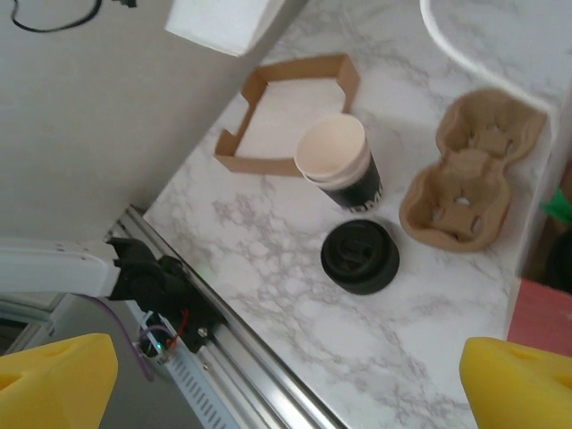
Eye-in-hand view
### To widen the gap between the brown pulp cup carrier seen at [456, 203] and the black lid seen at [360, 255] by nudging only the black lid seen at [360, 255], which side of the black lid seen at [360, 255] do you touch, right or left, in the camera's view?
right

### To place a cup beside the brown pulp cup carrier seen at [456, 203] on the side away from the black lid seen at [360, 255], should it go left or right of the brown pulp cup carrier seen at [456, 203] in the image?
right

